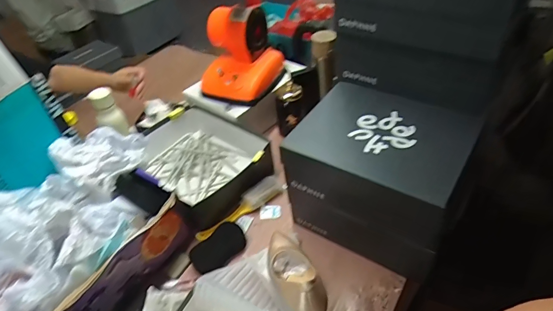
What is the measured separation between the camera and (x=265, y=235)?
83.2 centimetres

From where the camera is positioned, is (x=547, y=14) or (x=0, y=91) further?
(x=547, y=14)

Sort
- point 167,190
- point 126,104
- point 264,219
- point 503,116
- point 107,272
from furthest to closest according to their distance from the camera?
point 126,104 → point 503,116 → point 264,219 → point 167,190 → point 107,272

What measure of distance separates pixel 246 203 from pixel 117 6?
2217 millimetres

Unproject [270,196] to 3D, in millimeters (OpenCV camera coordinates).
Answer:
(-14, 96, 903)

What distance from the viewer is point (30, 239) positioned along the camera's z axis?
0.641m

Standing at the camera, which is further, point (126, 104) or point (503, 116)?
point (126, 104)

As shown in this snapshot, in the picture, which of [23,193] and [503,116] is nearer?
[23,193]

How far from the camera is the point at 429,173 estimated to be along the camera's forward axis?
66.4 cm

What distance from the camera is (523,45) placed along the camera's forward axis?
0.767 meters

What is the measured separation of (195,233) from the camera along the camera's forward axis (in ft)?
2.754

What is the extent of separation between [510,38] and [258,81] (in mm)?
574

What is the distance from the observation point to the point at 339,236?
779 millimetres

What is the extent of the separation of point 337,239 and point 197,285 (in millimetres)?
300

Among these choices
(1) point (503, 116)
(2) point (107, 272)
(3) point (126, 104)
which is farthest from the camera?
(3) point (126, 104)

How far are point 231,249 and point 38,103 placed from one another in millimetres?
482

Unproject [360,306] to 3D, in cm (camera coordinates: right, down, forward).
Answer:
(15.1, 27.2, 69.0)

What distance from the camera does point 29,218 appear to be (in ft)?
2.144

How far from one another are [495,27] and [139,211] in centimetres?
72.6

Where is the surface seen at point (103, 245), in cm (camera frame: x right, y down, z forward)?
(-29.7, 15.4, 65.7)

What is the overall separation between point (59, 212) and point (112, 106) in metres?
0.305

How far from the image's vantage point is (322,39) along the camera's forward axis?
3.045ft

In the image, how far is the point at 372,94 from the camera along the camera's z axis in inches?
30.13
